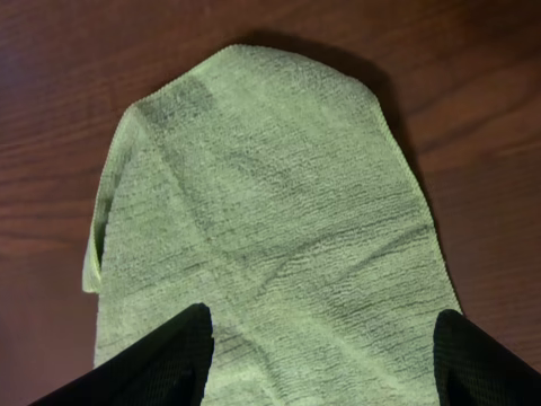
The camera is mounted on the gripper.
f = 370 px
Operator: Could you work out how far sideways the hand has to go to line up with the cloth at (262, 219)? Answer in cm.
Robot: Left 4 centimetres.
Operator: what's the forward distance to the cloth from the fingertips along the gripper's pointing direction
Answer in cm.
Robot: 15 centimetres.
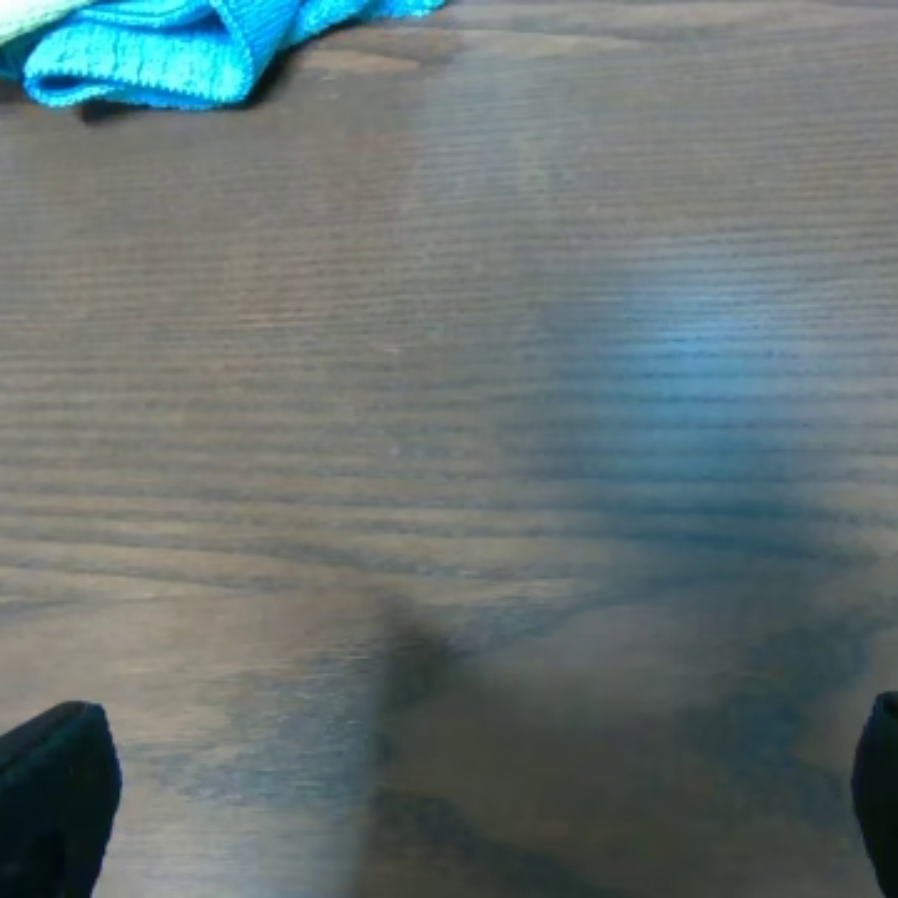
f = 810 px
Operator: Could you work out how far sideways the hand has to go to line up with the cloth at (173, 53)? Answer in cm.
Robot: Left 9 centimetres.
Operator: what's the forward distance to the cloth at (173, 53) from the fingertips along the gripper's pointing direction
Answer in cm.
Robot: 21 centimetres.
